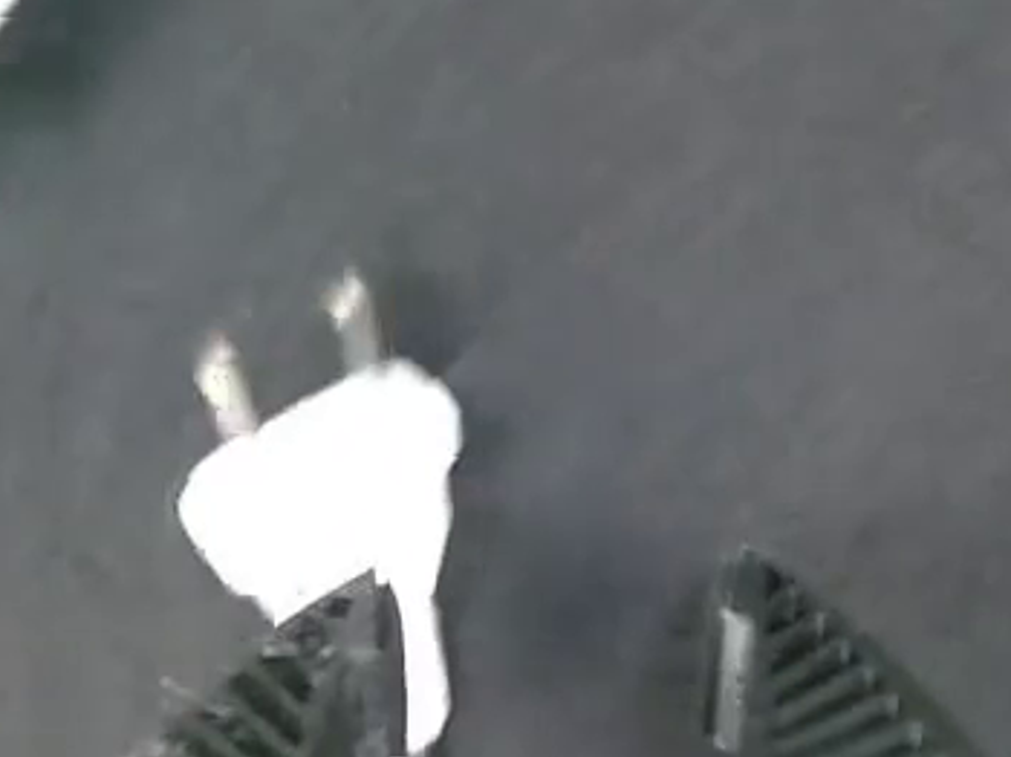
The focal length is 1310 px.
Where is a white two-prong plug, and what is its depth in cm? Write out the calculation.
Pixel: (313, 498)
Edges: (180, 505), (448, 517)
Span in pixels = √((448 - 180)² + (517 - 505)²) = 268 px
True span ≈ 2.8 cm
Depth = focal length × true span / span in pixels = 1310 × 2.8 / 268 = 13.7 cm
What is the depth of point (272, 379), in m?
0.131
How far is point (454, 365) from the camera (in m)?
0.131
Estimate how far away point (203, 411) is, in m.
0.132
